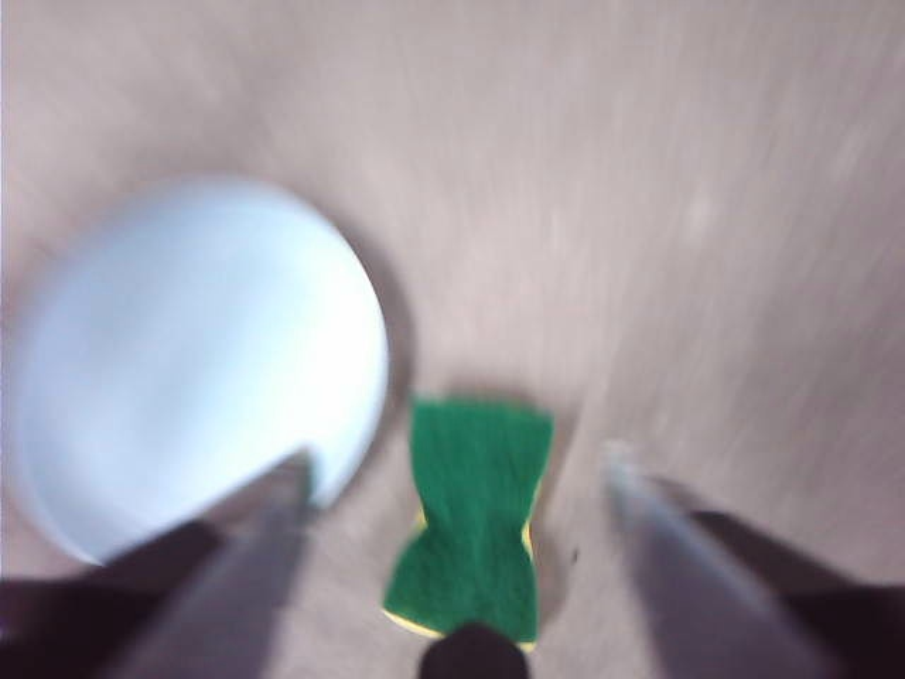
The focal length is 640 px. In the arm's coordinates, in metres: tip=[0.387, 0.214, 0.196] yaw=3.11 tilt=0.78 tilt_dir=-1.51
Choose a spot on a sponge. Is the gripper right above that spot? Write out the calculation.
Sponge: pixel (478, 451)
Spot straight below the gripper: (493, 538)
Offset right in the image: about -0.005 m
Offset up in the image: about 0.036 m
Image right, in the arm's axes = (cos(yaw), sin(yaw)) = (cos(3.11), sin(3.11)) = (-1.000, 0.032)
Image up, in the arm's axes = (-sin(yaw), cos(yaw)) = (-0.032, -1.000)
Move = offset right * image right + offset up * image up = -0.005 * (-1.000, 0.032) + 0.036 * (-0.032, -1.000) = (0.004, -0.036) m
Target = tip + move = (0.387, 0.214) + (0.004, -0.036) = (0.391, 0.178) m
Length of the move = sqrt(0.004^2 + (-0.036)^2) = 0.036 m
Lined up (within 0.02 m)? 0.036 >= 0.02, so no
